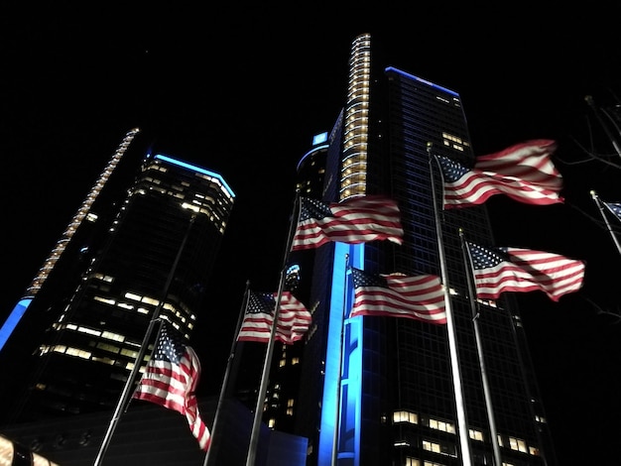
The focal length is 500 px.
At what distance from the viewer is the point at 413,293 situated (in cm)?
1967

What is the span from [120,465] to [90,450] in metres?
5.97

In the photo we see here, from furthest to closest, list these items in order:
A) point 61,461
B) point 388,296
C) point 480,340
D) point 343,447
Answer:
1. point 343,447
2. point 61,461
3. point 388,296
4. point 480,340

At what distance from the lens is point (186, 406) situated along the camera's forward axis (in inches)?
808

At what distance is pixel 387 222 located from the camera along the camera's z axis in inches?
823

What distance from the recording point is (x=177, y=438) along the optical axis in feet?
141

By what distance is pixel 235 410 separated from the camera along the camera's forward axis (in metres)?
43.2

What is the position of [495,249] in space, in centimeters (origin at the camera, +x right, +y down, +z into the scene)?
(719, 64, 1927)

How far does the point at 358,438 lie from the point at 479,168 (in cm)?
5872

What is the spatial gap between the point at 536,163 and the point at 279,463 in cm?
4113

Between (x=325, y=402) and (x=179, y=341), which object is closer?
(x=179, y=341)

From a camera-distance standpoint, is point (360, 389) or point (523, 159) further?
point (360, 389)

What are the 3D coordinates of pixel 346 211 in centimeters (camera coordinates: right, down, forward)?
(155, -91, 2125)

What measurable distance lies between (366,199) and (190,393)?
11142 mm

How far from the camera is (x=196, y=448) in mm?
41406

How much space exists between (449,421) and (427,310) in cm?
6619

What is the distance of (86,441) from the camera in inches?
1891

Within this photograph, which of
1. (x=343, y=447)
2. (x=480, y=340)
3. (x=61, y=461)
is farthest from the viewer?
(x=343, y=447)

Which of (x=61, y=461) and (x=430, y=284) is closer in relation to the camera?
(x=430, y=284)

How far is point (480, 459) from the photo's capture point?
7625cm

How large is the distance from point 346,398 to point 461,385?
6467cm

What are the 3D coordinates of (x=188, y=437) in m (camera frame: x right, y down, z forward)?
(-10.43, 17.59, 42.56)

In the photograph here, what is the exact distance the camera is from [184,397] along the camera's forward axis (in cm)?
2053
